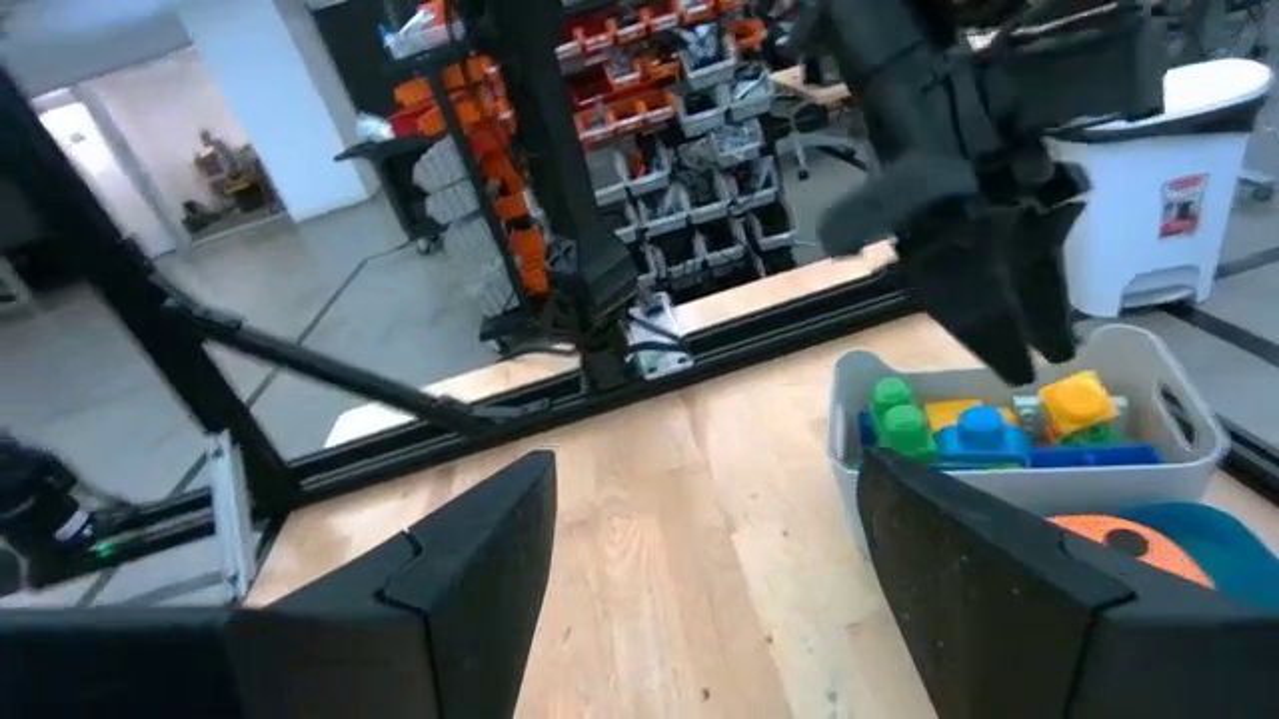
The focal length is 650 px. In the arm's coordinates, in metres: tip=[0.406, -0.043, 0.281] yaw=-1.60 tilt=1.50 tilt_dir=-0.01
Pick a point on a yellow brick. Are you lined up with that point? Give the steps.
Yellow brick: at (1076, 402)
Where the gripper would land if it went straight down: below the image
Gap right in the image ≈ 0.206 m
Gap up in the image ≈ 0.246 m
Image right, in the arm's axes = (cos(yaw), sin(yaw)) = (cos(-1.60), sin(-1.60)) = (-0.029, -1.000)
Image up, in the arm's axes = (-sin(yaw), cos(yaw)) = (1.000, -0.029)
Move = gap right · image right + gap up · image up = 0.206 · (-0.029, -1.000) + 0.246 · (1.000, -0.029) = (0.240, -0.213) m
Goal = tip + move = (0.406, -0.043) + (0.240, -0.213) = (0.646, -0.256) m
Distance to move = √(0.240² + (-0.213)²) = 0.321 m
Lined up (within 0.02 m)? 0.321 ≥ 0.02, so no
